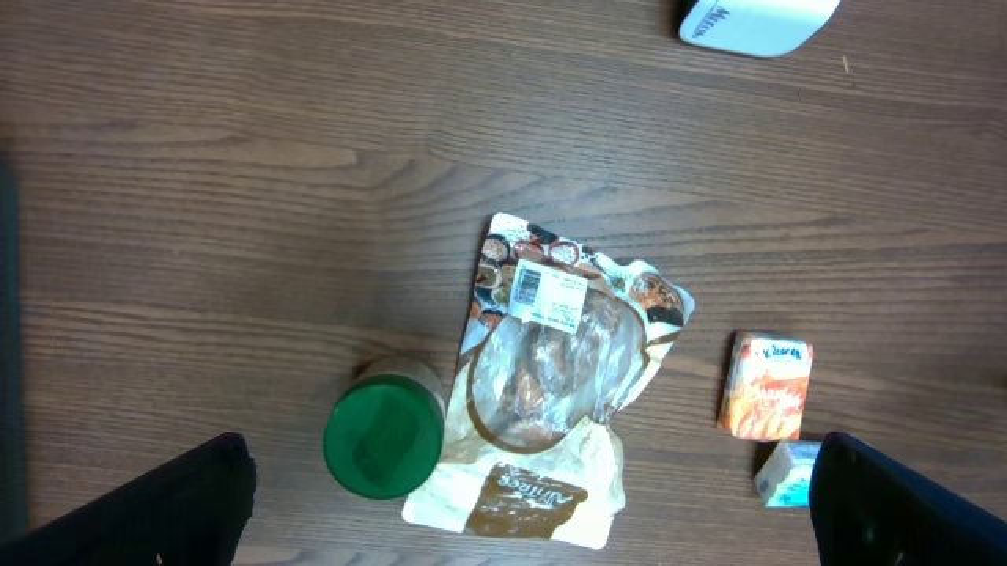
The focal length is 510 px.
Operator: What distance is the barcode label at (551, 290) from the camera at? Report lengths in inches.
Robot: 13.4 in.
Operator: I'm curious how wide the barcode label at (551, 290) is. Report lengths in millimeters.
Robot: 48 mm.
